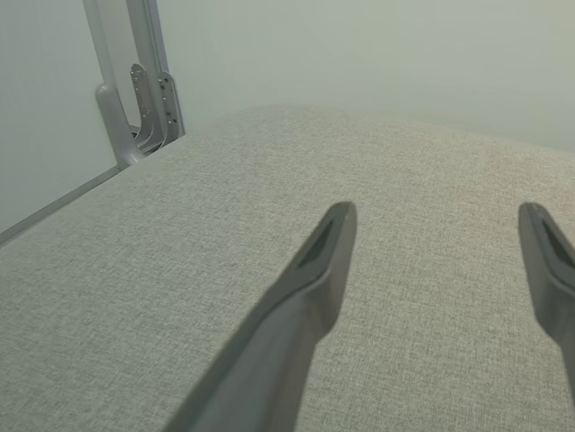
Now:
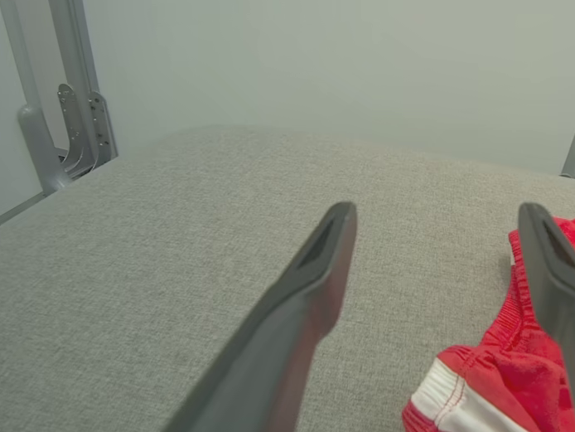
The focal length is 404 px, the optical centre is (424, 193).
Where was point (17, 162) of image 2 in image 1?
[94, 137]
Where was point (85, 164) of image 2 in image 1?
[156, 141]
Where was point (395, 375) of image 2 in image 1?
[462, 359]
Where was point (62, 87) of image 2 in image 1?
[135, 67]
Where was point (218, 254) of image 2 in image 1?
[286, 229]
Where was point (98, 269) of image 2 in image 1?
[174, 239]
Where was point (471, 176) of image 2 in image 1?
[533, 160]
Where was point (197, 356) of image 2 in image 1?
hidden
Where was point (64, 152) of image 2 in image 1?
[136, 128]
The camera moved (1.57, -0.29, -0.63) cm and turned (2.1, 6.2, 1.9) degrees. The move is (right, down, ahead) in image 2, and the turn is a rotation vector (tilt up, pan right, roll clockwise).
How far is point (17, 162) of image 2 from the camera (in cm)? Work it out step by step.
In image 1: (94, 137)
Lens distortion: too large to triangulate
Depth ≈ 60.4 cm
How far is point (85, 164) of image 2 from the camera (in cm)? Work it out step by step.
In image 1: (156, 141)
Lens distortion: too large to triangulate
Depth ≈ 75.7 cm
